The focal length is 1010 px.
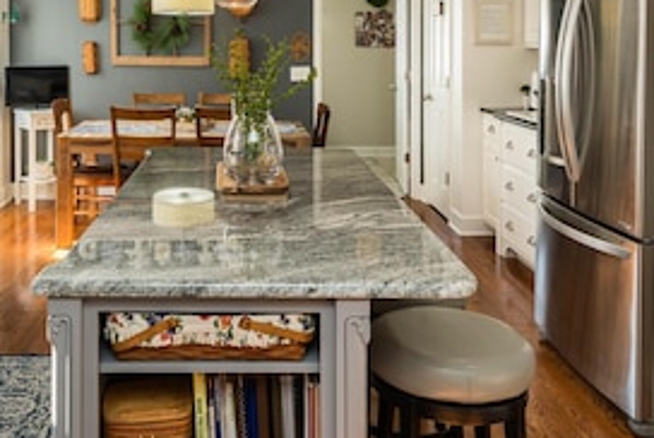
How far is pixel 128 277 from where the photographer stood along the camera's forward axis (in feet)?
6.08

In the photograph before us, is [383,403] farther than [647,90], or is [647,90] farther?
[647,90]

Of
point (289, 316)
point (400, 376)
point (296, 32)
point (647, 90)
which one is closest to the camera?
point (289, 316)

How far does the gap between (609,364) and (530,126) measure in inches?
93.4

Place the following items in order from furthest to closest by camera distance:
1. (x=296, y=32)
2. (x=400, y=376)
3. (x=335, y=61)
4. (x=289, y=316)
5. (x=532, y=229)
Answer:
1. (x=335, y=61)
2. (x=296, y=32)
3. (x=532, y=229)
4. (x=400, y=376)
5. (x=289, y=316)

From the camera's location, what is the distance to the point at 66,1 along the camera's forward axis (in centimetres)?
834

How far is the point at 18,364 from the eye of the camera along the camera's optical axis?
4216 millimetres

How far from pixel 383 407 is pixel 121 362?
965 mm

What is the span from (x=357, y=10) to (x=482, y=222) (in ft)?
14.2

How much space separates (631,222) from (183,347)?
2.20 m

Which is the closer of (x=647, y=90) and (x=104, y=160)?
(x=647, y=90)

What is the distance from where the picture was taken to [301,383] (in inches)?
81.4

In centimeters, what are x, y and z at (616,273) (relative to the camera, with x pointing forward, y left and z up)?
(378, -103, -20)

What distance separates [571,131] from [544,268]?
2.48 ft

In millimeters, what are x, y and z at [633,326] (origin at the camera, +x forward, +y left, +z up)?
(3678, -1063, -377)

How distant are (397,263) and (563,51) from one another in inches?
90.6

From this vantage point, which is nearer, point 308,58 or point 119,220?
point 119,220

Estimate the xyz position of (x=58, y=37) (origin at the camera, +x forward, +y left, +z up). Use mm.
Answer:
(8365, 2258, 1532)

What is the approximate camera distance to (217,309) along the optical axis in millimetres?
1904

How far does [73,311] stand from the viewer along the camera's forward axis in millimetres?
1871

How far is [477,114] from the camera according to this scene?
744 cm

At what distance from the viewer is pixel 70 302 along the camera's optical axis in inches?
73.5

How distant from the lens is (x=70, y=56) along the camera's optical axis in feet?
27.5
